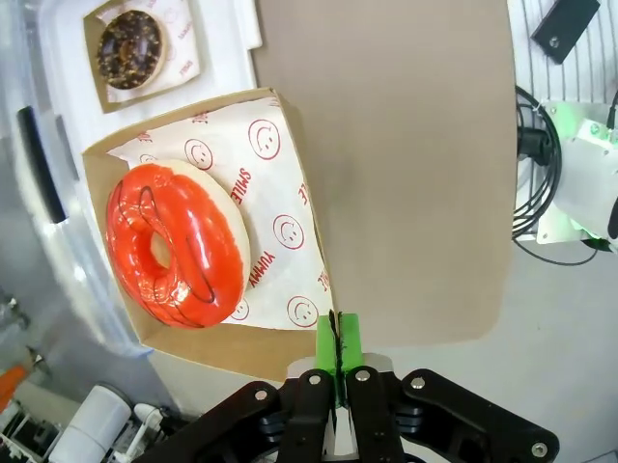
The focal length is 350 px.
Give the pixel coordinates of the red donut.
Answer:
[179, 246]

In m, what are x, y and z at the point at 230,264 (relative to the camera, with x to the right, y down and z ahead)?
(-0.033, 0.012, 0.159)

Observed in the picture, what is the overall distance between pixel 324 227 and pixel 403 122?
0.144m

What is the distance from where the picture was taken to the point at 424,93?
326mm

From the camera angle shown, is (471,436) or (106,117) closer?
(471,436)

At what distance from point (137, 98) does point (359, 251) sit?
1.010ft

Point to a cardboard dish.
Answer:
[291, 352]

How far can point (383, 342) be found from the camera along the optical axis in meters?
0.468

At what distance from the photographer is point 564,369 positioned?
4.609ft

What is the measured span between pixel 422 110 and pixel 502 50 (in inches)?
4.49

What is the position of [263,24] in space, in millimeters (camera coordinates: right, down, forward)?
(-39, -214, 304)

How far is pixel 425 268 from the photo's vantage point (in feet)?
1.357

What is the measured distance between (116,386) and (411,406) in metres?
3.199

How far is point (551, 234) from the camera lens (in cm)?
48.1

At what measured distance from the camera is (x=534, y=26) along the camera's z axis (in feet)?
1.259

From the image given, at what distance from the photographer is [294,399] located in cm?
9.9

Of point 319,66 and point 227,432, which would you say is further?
point 319,66

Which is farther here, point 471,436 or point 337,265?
point 337,265

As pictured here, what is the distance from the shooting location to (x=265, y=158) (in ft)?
0.517
